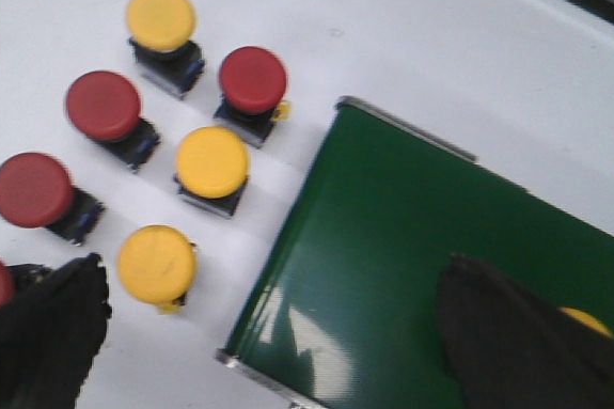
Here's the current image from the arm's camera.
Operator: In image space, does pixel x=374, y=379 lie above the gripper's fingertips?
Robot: no
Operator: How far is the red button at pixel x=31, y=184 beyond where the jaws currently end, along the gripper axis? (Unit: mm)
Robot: 145 millimeters
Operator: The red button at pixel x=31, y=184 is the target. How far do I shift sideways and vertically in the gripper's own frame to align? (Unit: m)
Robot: left by 0.117 meters / down by 0.024 meters
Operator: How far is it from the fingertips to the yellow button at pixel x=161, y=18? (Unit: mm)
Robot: 219 millimeters
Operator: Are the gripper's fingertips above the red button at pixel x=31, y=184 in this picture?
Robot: no
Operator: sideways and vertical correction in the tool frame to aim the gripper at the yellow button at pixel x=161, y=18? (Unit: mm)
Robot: left by 59 millimeters / up by 50 millimeters
